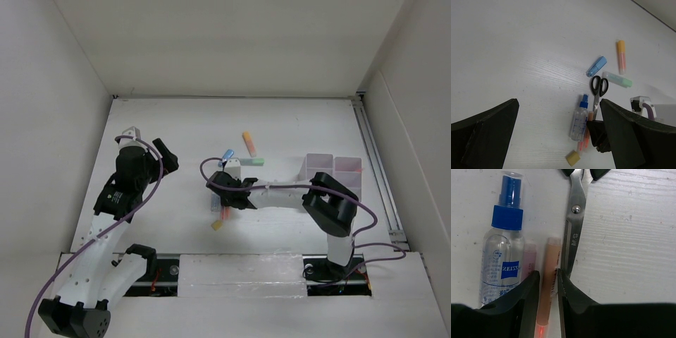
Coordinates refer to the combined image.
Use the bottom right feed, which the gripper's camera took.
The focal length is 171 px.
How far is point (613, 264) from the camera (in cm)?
14.8
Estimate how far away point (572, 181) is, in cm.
13.2
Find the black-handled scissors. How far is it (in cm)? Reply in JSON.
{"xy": [575, 211], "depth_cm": 13.8}
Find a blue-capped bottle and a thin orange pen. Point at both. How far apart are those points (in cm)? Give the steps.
Blue-capped bottle: pixel (504, 255), depth ≈ 12.7 cm
Thin orange pen: pixel (551, 255), depth ≈ 14.7 cm
Gap across the image ≈ 3.5 cm
Depth gap = 14.7 − 12.7 = 2.0 cm
Distance = √(gap across the image² + depth gap²) = √(3.5² + 2.0²) = 4.0 cm
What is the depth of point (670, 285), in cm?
14.8
